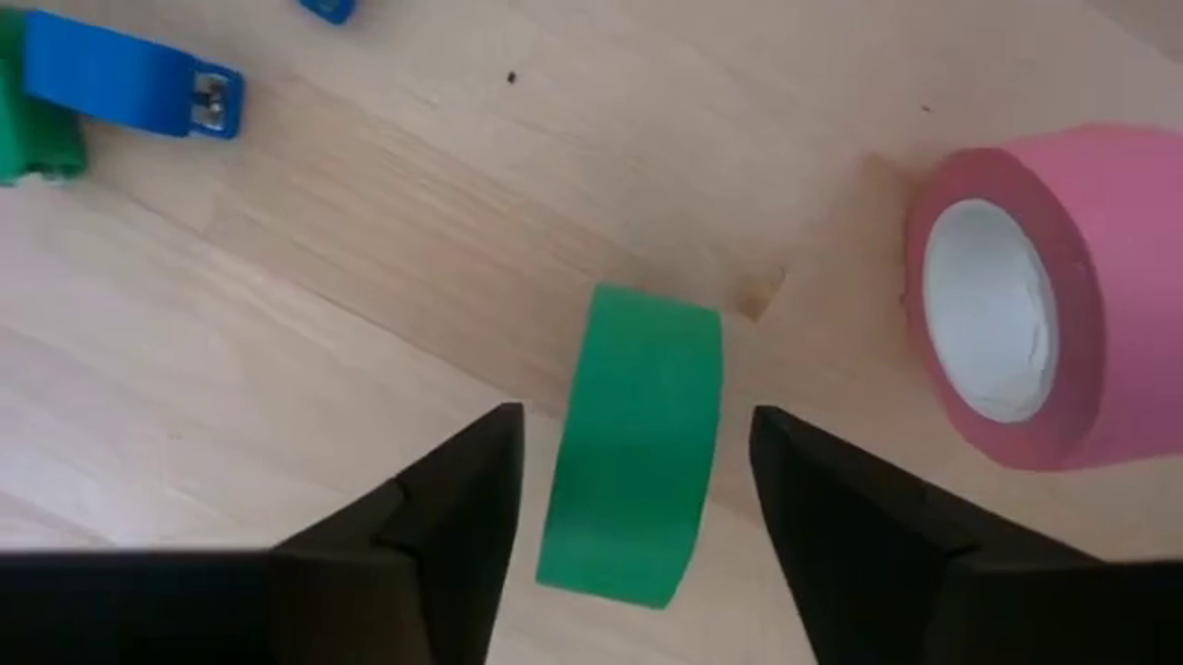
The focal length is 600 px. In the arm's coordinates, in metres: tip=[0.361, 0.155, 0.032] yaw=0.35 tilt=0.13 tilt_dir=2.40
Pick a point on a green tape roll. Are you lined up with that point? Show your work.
Green tape roll: pixel (634, 444)
Where the gripper would land: (646, 434)
Error right in the image ≈ -0.003 m
Error up in the image ≈ 0.005 m
Image right, in the arm's axes = (cos(yaw), sin(yaw)) = (cos(0.35), sin(0.35)) = (0.939, 0.343)
Image up, in the arm's axes = (-sin(yaw), cos(yaw)) = (-0.343, 0.939)
Move = error right × image right + error up × image up = -0.003 × (0.939, 0.343) + 0.005 × (-0.343, 0.939) = (-0.005, 0.004) m
Target = tip + move = (0.361, 0.155) + (-0.005, 0.004) = (0.356, 0.159) m
Distance to move = √((-0.005)² + 0.004²) = 0.006 m
Lined up (within 0.02 m)? 0.006 < 0.02, so yes
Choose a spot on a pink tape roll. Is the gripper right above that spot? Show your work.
Pink tape roll: pixel (1017, 303)
Where the gripper would land: (646, 434)
Error right in the image ≈ 0.062 m
Error up in the image ≈ 0.024 m
Image right, in the arm's axes = (cos(yaw), sin(yaw)) = (cos(0.35), sin(0.35)) = (0.939, 0.343)
Image up, in the arm's axes = (-sin(yaw), cos(yaw)) = (-0.343, 0.939)
Move = error right × image right + error up × image up = 0.062 × (0.939, 0.343) + 0.024 × (-0.343, 0.939) = (0.050, 0.044) m
Target = tip + move = (0.361, 0.155) + (0.050, 0.044) = (0.411, 0.199) m
Distance to move = √(0.050² + 0.044²) = 0.067 m
Lined up (within 0.02 m)? 0.067 ≥ 0.02, so no
